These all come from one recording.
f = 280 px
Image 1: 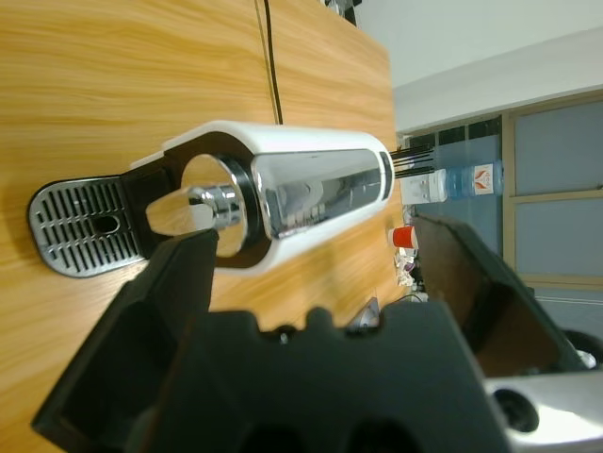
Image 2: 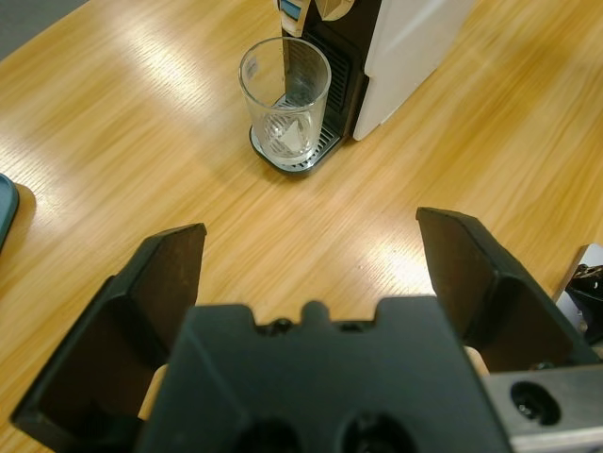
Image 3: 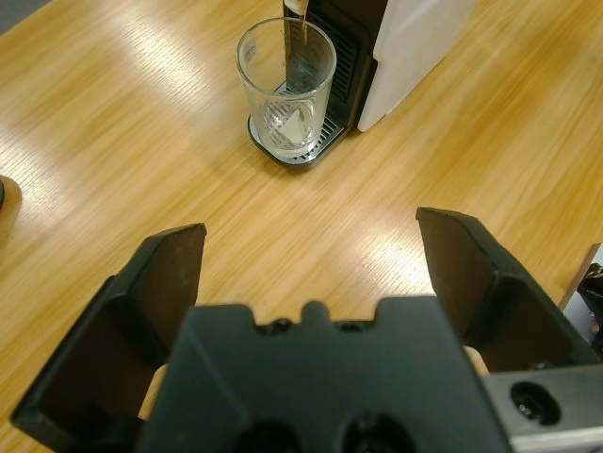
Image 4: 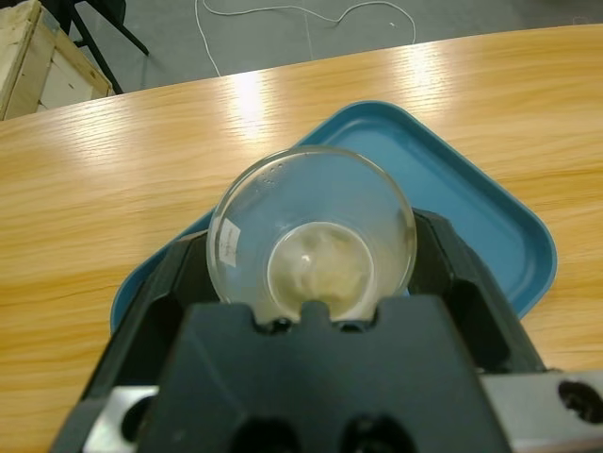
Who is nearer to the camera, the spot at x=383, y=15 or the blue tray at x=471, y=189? The blue tray at x=471, y=189.
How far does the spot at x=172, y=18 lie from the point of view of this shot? Roughly 1.362 meters.
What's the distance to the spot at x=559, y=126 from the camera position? Roughly 0.194 meters.
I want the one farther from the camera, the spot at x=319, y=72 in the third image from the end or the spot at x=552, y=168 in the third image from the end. The spot at x=552, y=168 in the third image from the end.
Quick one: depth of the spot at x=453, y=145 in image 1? Roughly 2.453 meters.
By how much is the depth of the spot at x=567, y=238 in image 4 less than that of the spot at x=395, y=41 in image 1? 1.917 meters.
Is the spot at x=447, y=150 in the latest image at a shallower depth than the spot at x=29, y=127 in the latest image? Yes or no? Yes.
